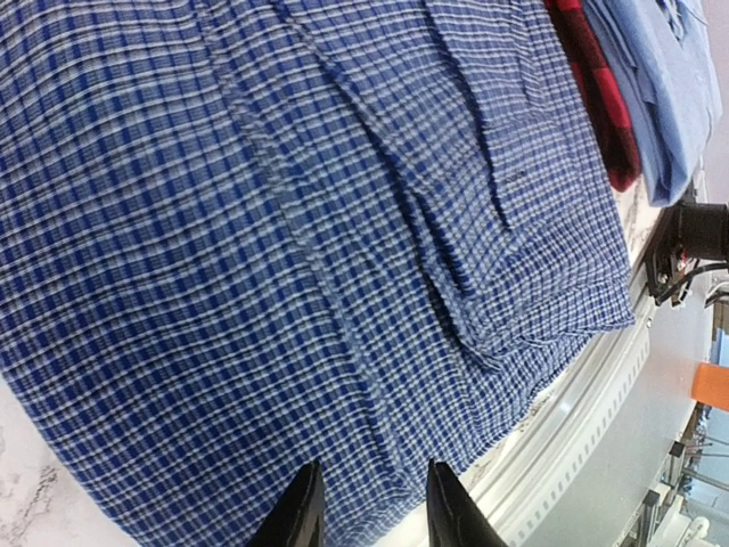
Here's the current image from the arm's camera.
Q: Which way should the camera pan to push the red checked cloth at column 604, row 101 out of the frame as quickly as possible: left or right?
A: Left.
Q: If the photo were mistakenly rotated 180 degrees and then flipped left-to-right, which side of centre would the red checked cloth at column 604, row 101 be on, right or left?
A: Right.
